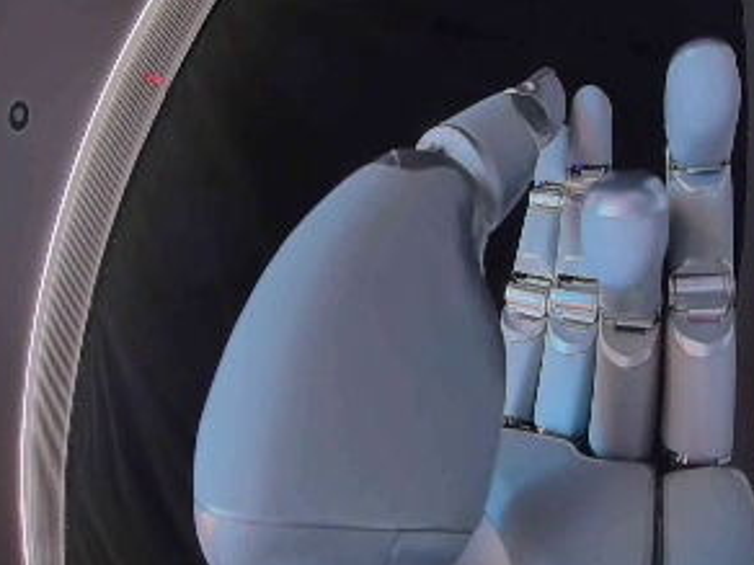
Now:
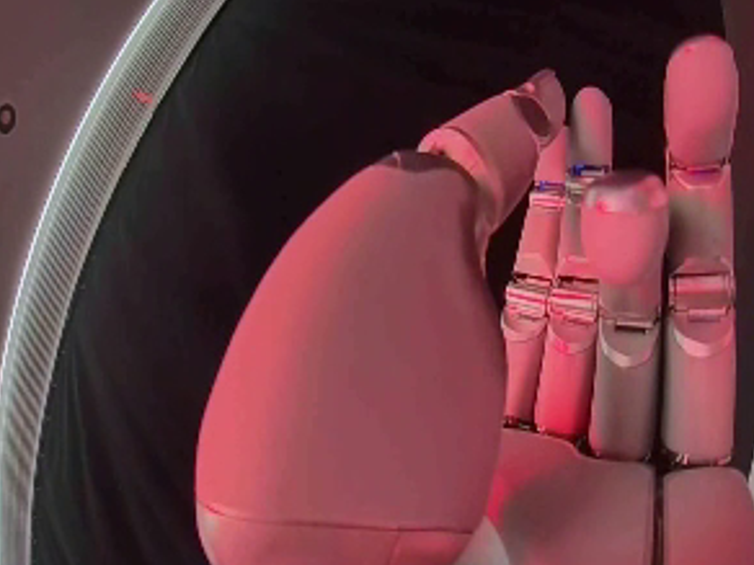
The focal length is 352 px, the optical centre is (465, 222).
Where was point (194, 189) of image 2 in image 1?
[211, 163]
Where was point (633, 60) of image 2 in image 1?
[648, 2]
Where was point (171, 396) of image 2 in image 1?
[198, 367]
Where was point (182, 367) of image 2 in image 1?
[207, 338]
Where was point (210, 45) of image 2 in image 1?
[218, 21]
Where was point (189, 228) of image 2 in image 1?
[208, 201]
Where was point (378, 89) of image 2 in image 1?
[391, 46]
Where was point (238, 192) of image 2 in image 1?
[255, 160]
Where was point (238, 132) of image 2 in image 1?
[252, 102]
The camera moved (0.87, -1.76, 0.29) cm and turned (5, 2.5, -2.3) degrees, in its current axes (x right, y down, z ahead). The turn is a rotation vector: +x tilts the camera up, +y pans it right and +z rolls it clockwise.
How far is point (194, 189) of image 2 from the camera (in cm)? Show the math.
Same point in image 1: (211, 163)
Lens distortion: too large to triangulate
Depth ≈ 78.4 cm
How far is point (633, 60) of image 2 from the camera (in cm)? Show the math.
Same point in image 1: (648, 2)
Lens distortion: too large to triangulate
Depth ≈ 66.7 cm
